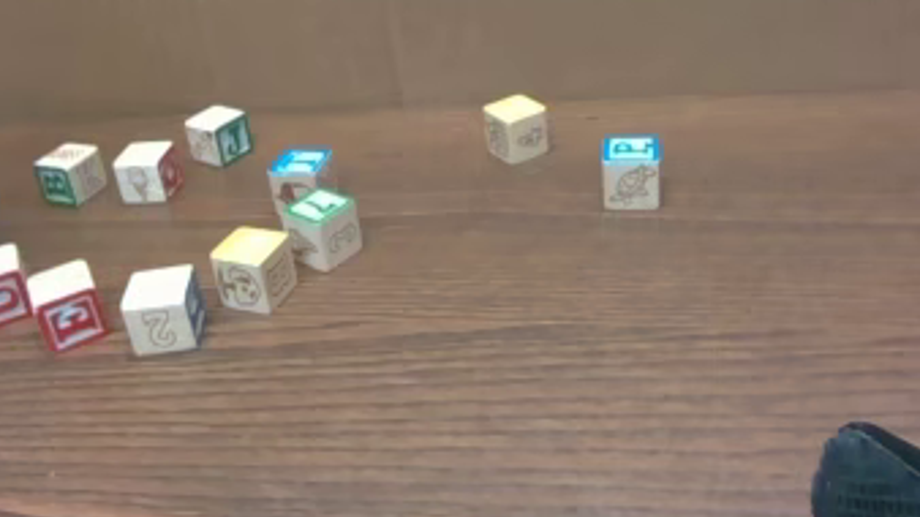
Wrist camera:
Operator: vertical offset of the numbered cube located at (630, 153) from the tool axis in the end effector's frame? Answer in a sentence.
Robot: The gripper's vertical error to the numbered cube located at (630, 153), expressed in its own frame, is 0.133 m down.
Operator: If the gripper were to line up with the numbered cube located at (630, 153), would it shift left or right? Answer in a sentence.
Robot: To line up with the numbered cube located at (630, 153), the gripper must shift right.
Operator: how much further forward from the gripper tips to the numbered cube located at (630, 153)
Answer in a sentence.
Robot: Only counting the approach direction, the numbered cube located at (630, 153) is forward of the fingertip plane by 0.359 m.
